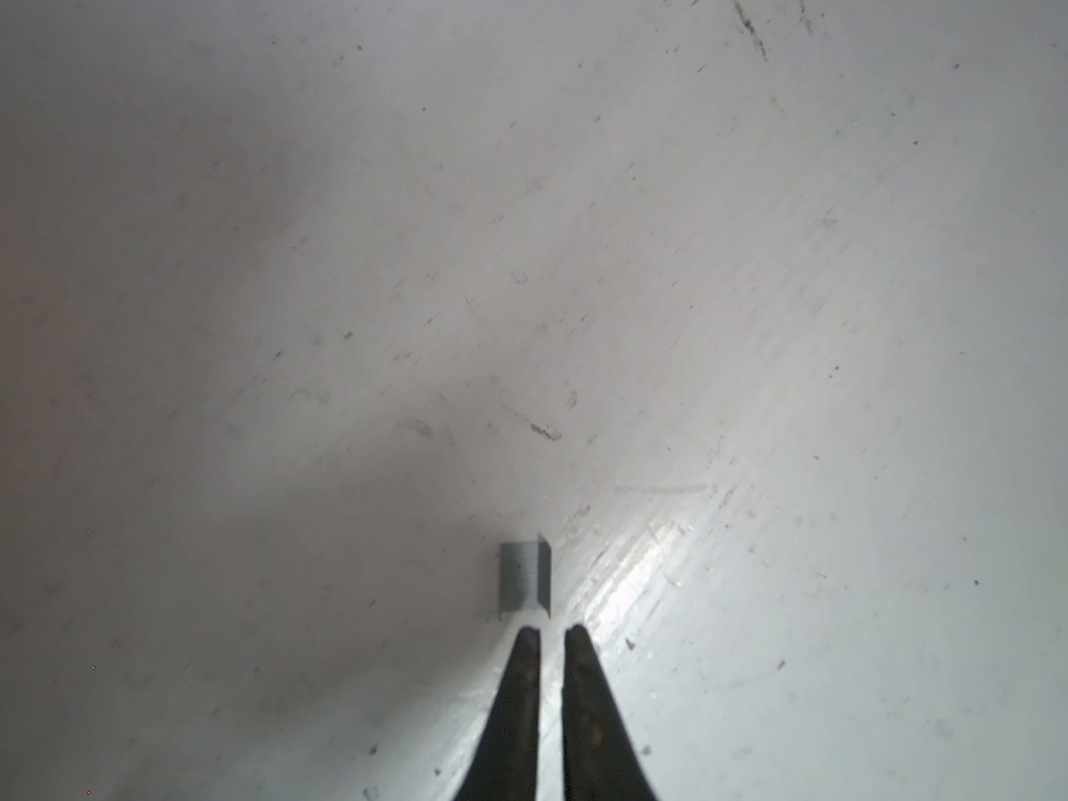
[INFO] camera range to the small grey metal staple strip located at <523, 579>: 11.6 cm
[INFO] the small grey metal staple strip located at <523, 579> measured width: 1.4 cm
